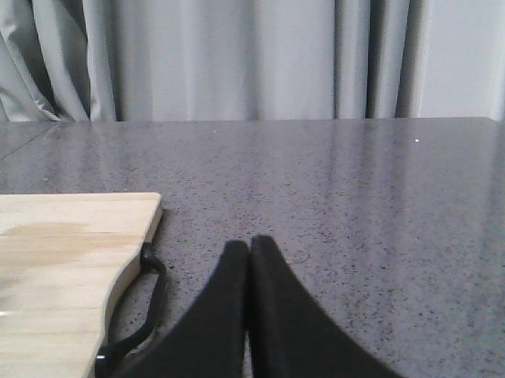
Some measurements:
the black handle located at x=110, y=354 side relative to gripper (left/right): Left.
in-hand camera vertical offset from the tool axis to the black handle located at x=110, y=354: 10.2cm down.
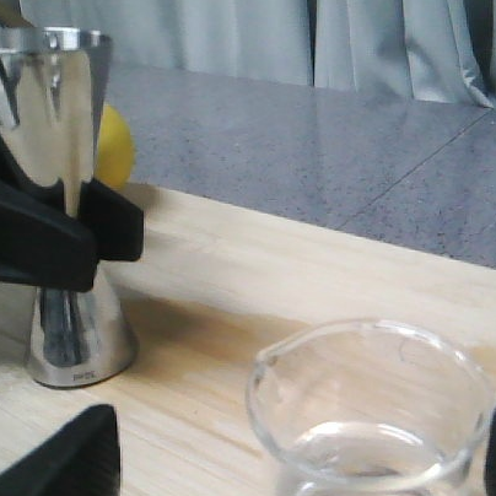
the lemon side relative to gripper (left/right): Left.
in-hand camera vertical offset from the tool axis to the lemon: 2.6cm up.
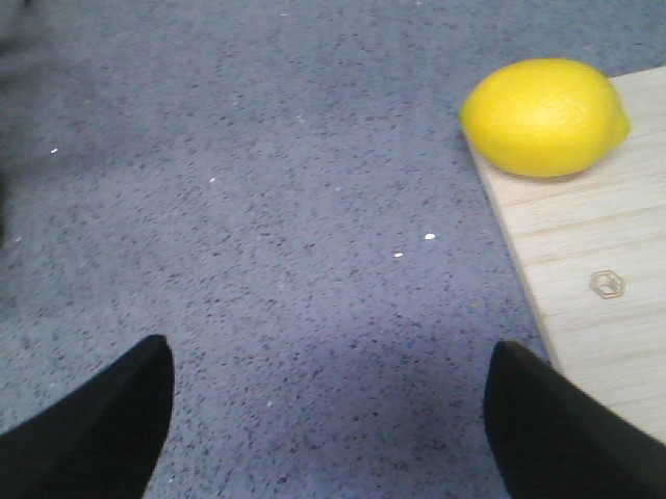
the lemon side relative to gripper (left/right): Right.
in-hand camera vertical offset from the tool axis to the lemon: 3.2cm up.
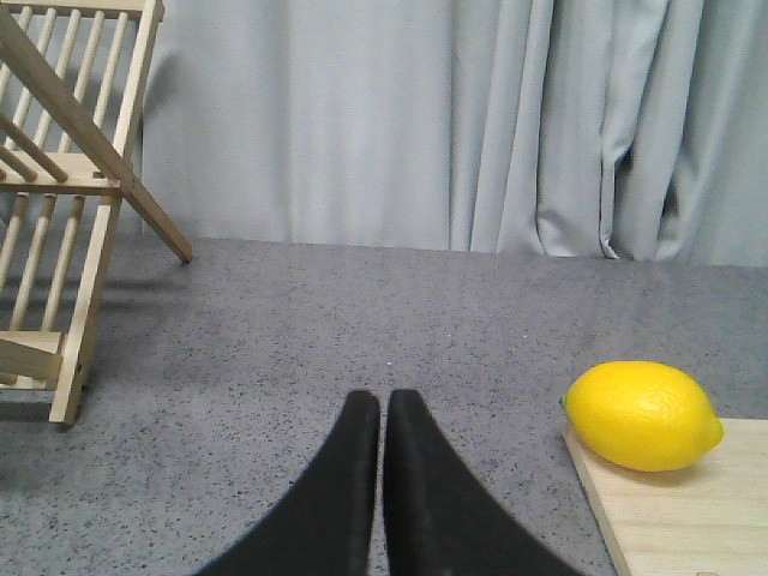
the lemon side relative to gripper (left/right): Right.
